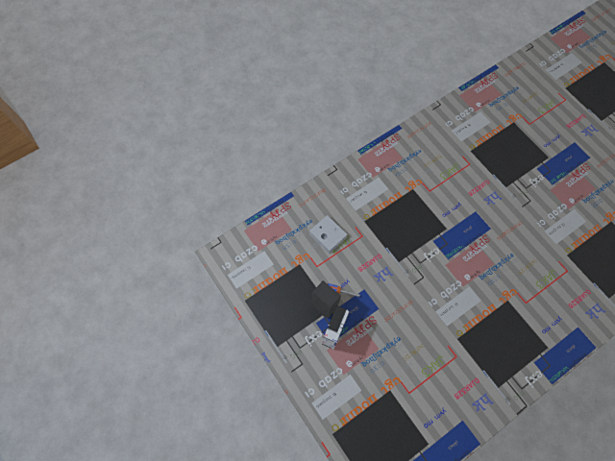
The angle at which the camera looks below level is 69 deg.
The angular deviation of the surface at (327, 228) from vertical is 89 deg.
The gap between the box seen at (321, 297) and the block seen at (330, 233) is 11.0 centimeters.
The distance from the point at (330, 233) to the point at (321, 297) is 22.6 centimeters.
